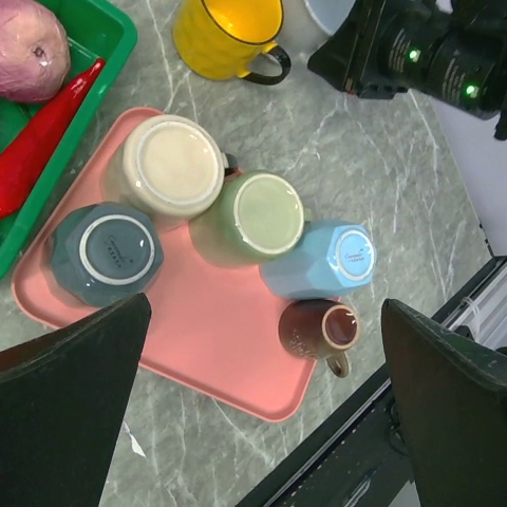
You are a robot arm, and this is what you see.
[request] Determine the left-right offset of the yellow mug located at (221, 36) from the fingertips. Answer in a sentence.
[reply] The arm's lateral step to align the jaws with the yellow mug located at (221, 36) is 5.1 cm left.
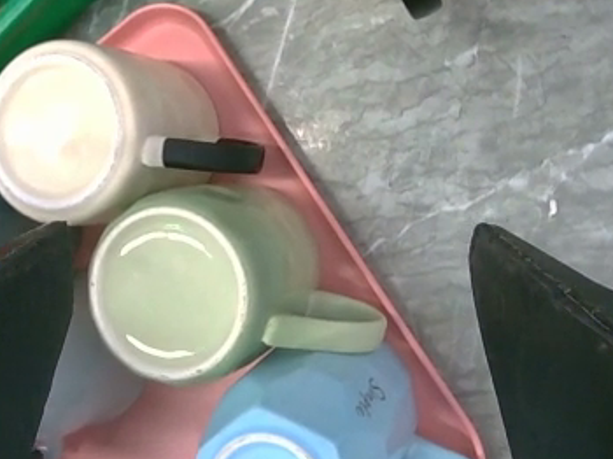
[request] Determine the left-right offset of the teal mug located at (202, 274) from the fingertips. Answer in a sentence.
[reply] The arm's lateral step to align the jaws with the teal mug located at (202, 274) is 3.3 cm left.
